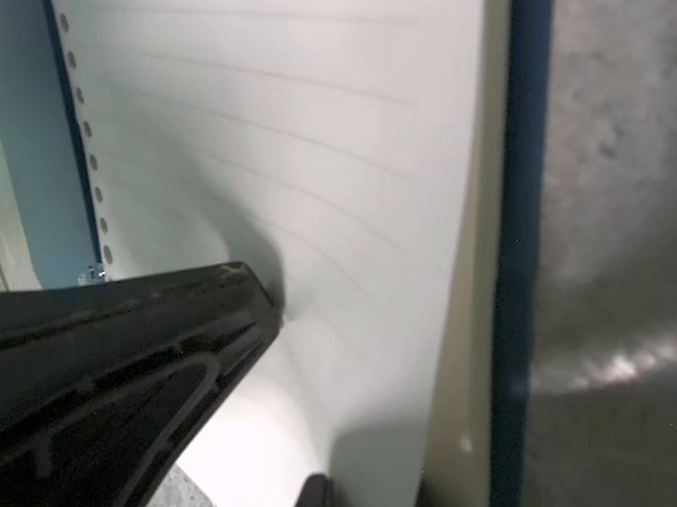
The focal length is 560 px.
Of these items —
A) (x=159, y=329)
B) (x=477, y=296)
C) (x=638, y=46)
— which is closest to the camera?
(x=638, y=46)

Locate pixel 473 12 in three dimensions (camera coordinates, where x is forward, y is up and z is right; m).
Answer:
(0.063, 0.027, 0.016)

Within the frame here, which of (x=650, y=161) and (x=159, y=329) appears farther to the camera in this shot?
(x=159, y=329)

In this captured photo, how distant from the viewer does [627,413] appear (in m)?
0.071

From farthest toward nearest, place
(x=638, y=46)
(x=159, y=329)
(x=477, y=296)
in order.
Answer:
1. (x=159, y=329)
2. (x=477, y=296)
3. (x=638, y=46)

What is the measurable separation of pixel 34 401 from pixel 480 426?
0.245ft

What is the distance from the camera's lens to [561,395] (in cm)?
7.7

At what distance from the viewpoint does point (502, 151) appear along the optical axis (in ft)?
0.230

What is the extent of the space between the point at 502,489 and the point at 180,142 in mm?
88

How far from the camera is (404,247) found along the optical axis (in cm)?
8.4

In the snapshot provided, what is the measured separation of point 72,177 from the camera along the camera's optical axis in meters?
0.184

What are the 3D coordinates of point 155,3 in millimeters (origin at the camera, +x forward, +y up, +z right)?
(109, 47, -37)

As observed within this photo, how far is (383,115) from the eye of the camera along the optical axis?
7.6 cm

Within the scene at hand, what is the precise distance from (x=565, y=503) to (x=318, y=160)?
5.9cm

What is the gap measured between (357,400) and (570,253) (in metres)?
0.052

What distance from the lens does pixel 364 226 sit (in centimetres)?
8.8

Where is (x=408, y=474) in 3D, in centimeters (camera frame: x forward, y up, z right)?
(9.8, -3.4, 1.2)

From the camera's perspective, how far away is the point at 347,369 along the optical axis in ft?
0.347

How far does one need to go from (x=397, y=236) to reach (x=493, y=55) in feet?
0.095

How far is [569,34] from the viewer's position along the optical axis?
5.9 cm

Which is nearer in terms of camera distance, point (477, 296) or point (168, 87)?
point (477, 296)

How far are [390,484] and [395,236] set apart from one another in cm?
4.4

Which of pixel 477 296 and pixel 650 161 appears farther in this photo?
pixel 477 296
